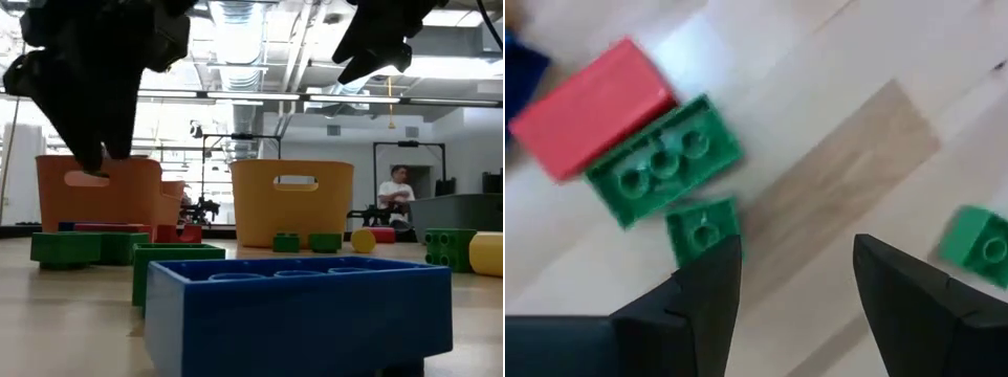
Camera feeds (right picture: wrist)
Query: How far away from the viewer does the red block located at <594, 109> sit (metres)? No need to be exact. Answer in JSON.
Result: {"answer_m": 0.13}
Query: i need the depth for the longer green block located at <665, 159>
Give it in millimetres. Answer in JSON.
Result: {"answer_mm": 147}
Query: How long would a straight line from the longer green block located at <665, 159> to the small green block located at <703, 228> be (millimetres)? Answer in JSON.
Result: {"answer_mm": 39}
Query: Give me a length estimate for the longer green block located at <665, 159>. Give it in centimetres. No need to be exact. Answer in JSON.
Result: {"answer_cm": 6}
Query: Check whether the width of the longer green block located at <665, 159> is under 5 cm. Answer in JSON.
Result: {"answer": true}
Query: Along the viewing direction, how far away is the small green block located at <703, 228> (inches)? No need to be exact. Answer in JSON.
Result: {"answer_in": 6}
